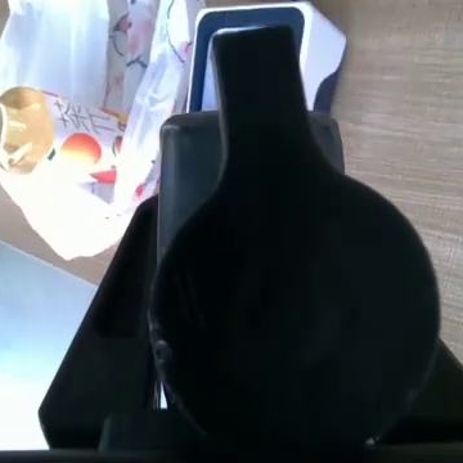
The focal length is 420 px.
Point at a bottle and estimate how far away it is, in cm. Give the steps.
Location: (40, 133)
Endpoints: (25, 173), (40, 92)
Apparent size = sqrt((40 - 25)^2 + (173 - 92)^2) = 82 px
Actual size: about 6.4 cm
Distance from the camera = focal length * actual size / apparent size = 420 * 6.4 / 82 = 32.8 cm
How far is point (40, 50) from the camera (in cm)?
46.7
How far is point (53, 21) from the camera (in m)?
0.453
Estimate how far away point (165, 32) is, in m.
0.337
